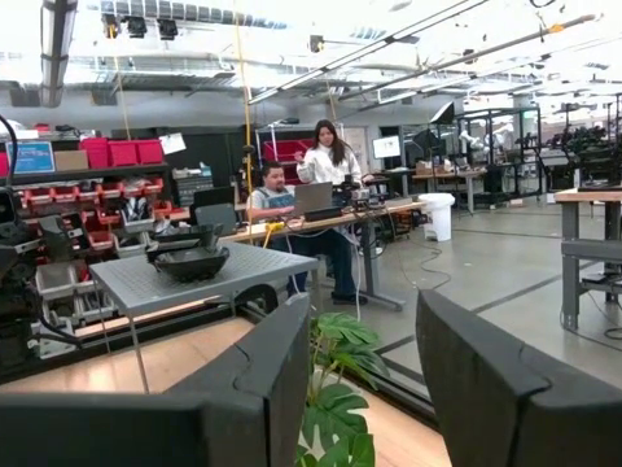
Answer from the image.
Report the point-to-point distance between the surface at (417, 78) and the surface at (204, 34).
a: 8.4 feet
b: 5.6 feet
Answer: a
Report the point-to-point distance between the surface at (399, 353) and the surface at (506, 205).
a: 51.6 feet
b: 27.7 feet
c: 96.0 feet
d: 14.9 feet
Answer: d
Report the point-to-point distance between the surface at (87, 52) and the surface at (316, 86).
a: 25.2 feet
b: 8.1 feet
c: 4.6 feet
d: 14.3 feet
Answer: b
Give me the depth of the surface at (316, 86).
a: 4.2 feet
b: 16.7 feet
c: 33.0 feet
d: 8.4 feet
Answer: b
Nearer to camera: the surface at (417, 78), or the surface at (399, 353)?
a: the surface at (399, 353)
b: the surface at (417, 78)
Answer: a
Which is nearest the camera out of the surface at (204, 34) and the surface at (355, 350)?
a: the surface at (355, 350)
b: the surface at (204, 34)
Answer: a
